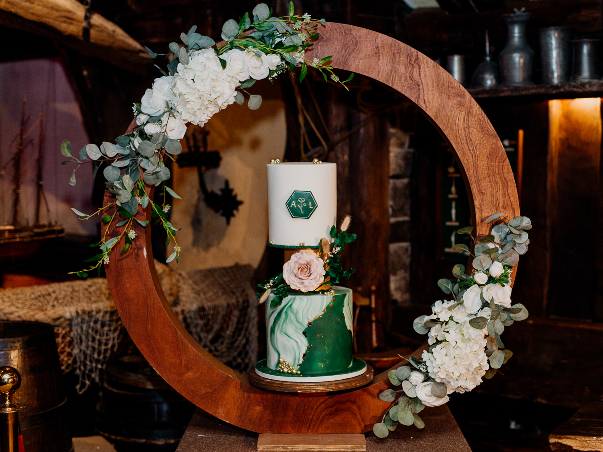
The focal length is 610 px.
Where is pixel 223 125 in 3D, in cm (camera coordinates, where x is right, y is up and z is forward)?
(-55, 71, 430)

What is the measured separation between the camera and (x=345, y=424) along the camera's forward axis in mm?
1721

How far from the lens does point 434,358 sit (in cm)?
154

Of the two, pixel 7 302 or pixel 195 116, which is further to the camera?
pixel 7 302

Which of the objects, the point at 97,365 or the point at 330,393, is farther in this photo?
the point at 97,365

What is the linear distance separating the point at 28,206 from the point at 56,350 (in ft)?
5.81

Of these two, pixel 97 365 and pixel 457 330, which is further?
pixel 97 365

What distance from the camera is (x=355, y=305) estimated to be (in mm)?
3128

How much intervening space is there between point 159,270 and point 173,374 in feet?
6.06

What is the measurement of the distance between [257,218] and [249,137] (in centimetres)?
56

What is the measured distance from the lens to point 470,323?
1490 mm

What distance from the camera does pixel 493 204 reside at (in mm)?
1607

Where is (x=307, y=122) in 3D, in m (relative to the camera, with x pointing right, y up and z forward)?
(0.03, 0.56, 3.30)

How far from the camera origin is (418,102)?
1.61 m

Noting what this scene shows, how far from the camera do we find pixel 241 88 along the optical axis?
1.61 m

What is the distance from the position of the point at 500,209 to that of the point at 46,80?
119 inches

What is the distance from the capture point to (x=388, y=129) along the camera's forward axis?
351 cm

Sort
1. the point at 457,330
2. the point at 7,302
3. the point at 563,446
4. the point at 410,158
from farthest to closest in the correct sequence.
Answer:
the point at 410,158 → the point at 7,302 → the point at 563,446 → the point at 457,330

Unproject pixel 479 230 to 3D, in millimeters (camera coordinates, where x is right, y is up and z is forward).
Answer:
(471, -11, 1608)

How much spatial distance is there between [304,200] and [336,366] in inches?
18.1

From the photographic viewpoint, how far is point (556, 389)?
3222 mm

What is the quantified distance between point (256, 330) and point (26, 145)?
170 centimetres

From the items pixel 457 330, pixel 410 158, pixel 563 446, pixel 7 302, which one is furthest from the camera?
pixel 410 158
